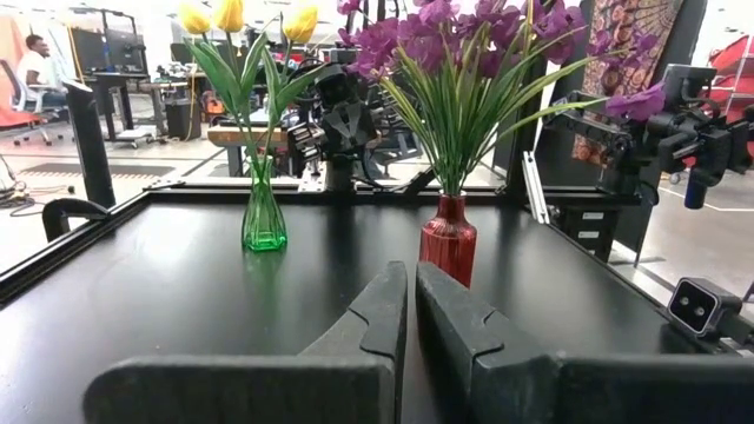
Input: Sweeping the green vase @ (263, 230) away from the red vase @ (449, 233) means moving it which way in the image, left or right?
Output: left
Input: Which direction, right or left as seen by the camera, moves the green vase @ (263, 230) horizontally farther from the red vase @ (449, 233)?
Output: left
